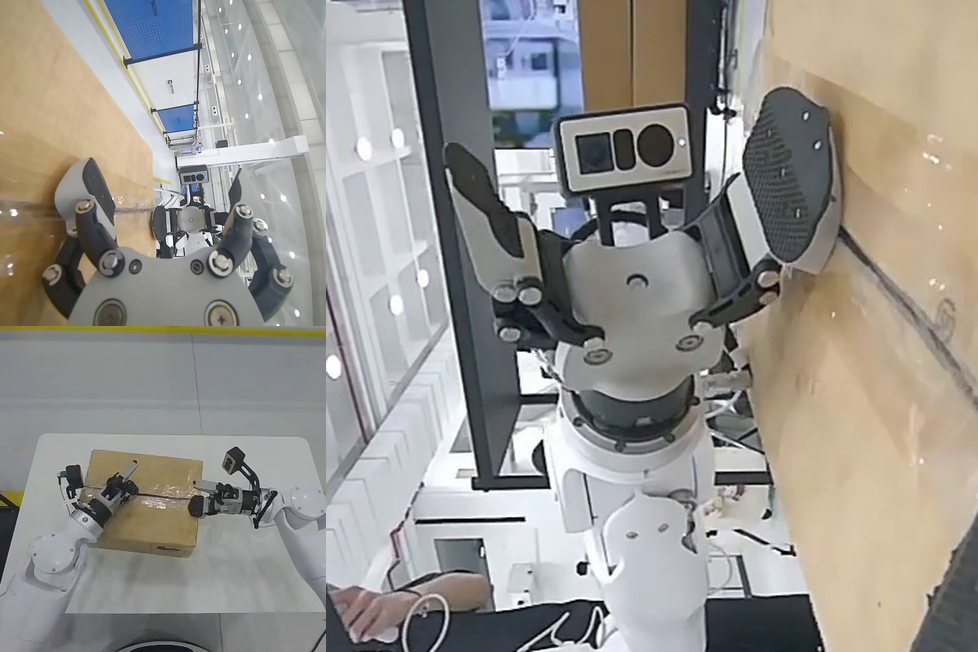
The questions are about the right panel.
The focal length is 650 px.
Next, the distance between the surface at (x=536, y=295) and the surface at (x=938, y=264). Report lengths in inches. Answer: Approx. 6 in.
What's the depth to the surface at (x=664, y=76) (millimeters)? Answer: Approx. 861 mm.
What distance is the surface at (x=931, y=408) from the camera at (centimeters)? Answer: Approx. 14 cm.
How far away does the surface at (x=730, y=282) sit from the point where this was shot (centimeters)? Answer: Approx. 26 cm.
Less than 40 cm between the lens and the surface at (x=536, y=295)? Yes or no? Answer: Yes.
